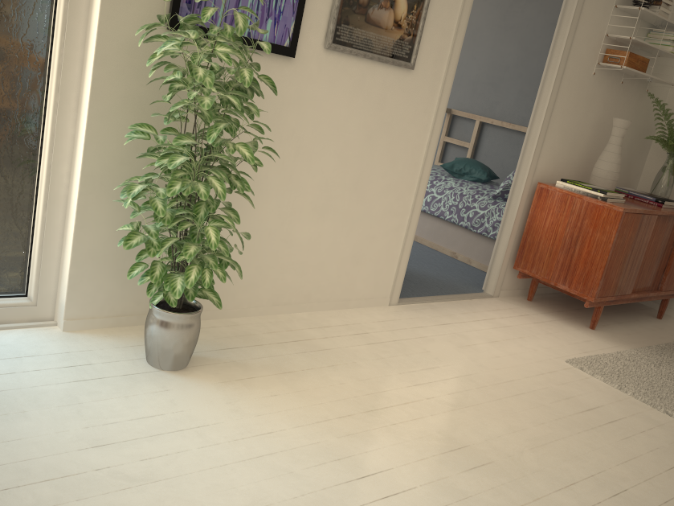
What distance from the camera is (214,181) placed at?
7.17 ft

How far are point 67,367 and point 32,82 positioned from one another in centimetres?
94

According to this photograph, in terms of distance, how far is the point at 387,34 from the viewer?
3.08m

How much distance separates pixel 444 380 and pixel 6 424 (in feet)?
5.40

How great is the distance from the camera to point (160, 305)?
2468mm

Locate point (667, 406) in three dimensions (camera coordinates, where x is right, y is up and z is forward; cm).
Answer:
(145, -67, 310)

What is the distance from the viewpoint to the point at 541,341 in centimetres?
366

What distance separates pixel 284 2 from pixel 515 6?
11.8 ft

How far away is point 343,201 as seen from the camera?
325cm

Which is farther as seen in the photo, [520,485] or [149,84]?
[149,84]

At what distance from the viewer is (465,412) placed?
2636 mm

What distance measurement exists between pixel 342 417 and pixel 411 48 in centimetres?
170

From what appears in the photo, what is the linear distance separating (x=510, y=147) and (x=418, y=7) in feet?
9.36

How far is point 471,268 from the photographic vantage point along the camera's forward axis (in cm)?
489

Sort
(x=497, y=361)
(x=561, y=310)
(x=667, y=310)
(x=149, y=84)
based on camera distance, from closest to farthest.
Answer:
(x=149, y=84) → (x=497, y=361) → (x=561, y=310) → (x=667, y=310)

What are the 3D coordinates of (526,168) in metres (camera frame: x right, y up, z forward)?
(1.09, 0.48, 4.10)

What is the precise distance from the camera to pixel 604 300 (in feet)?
12.9

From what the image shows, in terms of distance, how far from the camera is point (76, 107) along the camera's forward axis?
7.99 feet

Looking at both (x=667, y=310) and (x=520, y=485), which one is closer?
(x=520, y=485)

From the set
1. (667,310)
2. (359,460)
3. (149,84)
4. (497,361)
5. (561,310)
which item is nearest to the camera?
(359,460)

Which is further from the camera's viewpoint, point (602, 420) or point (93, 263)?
point (602, 420)

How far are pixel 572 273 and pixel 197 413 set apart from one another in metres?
2.50

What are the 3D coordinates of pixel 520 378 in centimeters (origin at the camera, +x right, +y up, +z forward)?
(80, -55, 309)
